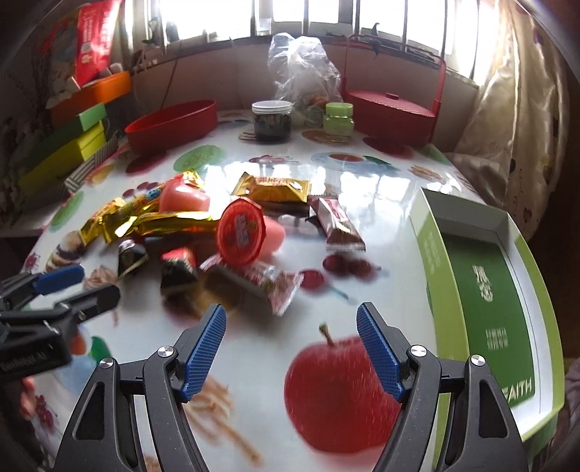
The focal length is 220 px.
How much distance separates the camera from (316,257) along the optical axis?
0.181m

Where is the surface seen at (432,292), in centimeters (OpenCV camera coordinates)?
(11.4, 3.6, 14.9)

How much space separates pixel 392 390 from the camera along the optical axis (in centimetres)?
6.3

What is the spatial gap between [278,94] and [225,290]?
0.399m

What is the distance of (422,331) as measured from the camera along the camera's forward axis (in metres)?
0.134

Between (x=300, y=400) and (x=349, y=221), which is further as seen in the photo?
(x=349, y=221)

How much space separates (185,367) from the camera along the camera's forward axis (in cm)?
6.5

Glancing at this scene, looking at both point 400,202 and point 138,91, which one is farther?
point 138,91

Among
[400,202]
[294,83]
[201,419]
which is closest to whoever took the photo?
[201,419]

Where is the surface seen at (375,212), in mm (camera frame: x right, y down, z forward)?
(91, -36, 220)

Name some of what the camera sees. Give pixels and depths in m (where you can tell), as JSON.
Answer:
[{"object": "small green jar", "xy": [339, 118], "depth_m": 0.330}, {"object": "open green box", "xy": [482, 290]}, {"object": "plastic bag", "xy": [302, 66], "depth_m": 0.333}, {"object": "red-lidded jelly cup", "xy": [241, 232], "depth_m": 0.147}, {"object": "red wrapped bar", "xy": [339, 223], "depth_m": 0.179}, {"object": "dark jar", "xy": [271, 121], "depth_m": 0.332}]

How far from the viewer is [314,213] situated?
0.217 meters

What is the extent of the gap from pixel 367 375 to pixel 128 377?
0.426ft

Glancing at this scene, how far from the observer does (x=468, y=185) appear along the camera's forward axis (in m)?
0.281

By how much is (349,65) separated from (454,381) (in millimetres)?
650

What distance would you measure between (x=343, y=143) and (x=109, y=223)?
1.204ft

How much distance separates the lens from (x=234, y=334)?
138 mm

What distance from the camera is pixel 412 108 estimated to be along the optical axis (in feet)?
1.117
